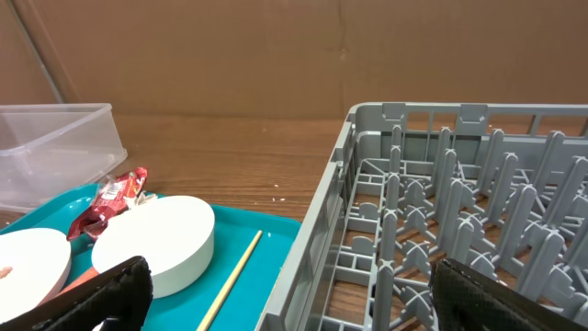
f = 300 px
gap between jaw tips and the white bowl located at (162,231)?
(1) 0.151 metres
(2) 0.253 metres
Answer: (2) 0.253 metres
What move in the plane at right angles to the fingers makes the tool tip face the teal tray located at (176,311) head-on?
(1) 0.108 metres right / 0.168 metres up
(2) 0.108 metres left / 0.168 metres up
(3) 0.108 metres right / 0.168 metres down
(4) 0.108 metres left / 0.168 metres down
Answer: (4) 0.108 metres left / 0.168 metres down
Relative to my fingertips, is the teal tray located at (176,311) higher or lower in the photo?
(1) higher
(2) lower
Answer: (2) lower
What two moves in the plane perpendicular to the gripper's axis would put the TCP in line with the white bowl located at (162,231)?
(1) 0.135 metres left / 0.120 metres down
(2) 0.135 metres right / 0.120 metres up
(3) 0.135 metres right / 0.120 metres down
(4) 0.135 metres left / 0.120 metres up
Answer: (1) 0.135 metres left / 0.120 metres down
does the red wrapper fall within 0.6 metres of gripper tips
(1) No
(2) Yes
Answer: (2) Yes
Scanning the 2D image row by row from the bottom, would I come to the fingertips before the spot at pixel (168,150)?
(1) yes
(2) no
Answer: (1) yes
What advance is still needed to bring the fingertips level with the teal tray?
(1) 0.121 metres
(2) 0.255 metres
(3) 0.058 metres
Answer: (1) 0.121 metres
